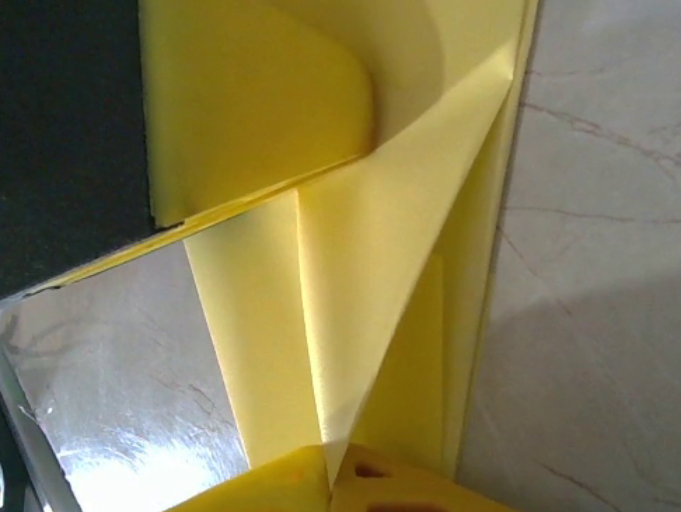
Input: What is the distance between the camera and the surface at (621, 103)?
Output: The distance from the camera to the surface at (621, 103) is 6.5cm.
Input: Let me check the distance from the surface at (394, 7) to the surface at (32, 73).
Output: The vector from the surface at (394, 7) to the surface at (32, 73) has a length of 5.4cm.
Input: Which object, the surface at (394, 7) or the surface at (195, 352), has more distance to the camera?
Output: In terms of distance to the camera, between the surface at (394, 7) and the surface at (195, 352) the larger belongs to the surface at (195, 352).
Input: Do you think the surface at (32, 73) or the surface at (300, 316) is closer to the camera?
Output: In this photo, of the surface at (32, 73) and the surface at (300, 316), the one closer to the camera is the surface at (32, 73).
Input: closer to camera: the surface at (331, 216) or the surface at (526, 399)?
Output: Comparing the surface at (331, 216) with the surface at (526, 399), the nearer to the camera is the surface at (526, 399).
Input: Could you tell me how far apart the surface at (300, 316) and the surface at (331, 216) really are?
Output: The distance from the surface at (300, 316) to the surface at (331, 216) is 2.2cm.
